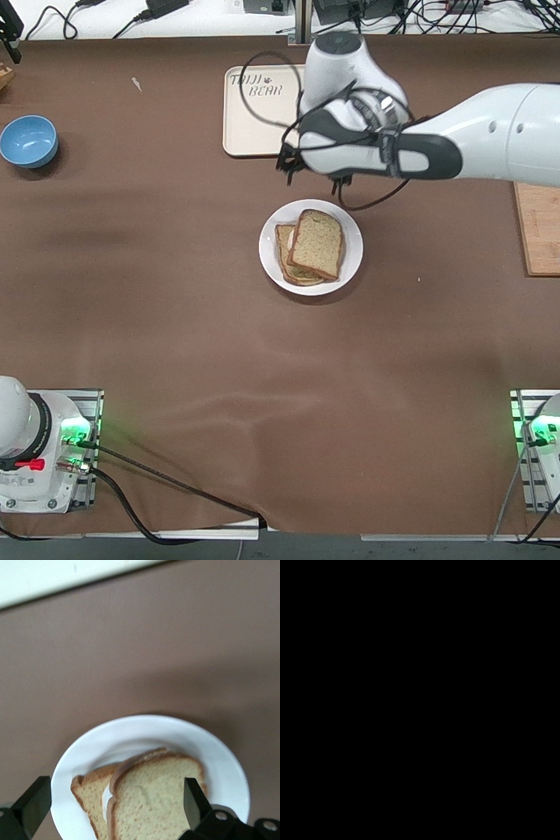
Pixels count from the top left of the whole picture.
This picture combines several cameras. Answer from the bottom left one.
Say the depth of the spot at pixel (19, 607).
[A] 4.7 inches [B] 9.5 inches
[B] 9.5 inches
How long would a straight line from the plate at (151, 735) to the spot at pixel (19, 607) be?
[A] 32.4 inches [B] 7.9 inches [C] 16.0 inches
[B] 7.9 inches
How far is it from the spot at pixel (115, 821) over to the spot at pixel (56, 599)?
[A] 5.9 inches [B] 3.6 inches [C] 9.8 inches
[C] 9.8 inches
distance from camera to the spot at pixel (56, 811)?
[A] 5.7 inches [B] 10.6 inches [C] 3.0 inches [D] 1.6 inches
[B] 10.6 inches
